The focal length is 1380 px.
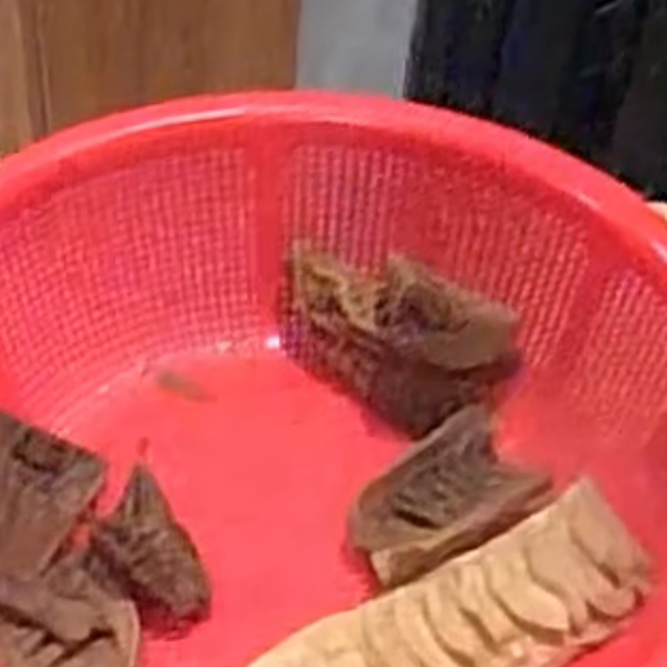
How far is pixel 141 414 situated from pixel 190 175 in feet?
0.348

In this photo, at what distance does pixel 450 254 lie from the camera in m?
0.594

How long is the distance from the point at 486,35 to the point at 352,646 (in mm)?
1112

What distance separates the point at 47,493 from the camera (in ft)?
1.809

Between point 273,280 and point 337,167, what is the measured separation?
6.0 cm

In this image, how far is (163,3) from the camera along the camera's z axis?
1533 mm

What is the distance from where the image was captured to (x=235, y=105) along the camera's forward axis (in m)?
0.585

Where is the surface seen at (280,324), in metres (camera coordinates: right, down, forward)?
(-0.024, -0.004, 0.622)

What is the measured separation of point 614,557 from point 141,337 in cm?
22.3

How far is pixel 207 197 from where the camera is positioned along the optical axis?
595 mm

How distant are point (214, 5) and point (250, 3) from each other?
0.047 m

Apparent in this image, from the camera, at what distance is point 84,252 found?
58.8 centimetres

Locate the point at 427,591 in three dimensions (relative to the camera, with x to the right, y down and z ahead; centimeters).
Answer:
(3.4, 9.5, 52.6)

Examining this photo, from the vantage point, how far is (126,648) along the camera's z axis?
0.501 m

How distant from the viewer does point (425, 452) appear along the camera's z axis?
1.839 ft

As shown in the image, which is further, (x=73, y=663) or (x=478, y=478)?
(x=478, y=478)

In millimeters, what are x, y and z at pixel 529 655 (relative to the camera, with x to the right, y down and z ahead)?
(68, 114, 510)

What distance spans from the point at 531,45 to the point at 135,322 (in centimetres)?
101.0

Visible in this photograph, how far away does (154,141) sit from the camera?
1.898 ft
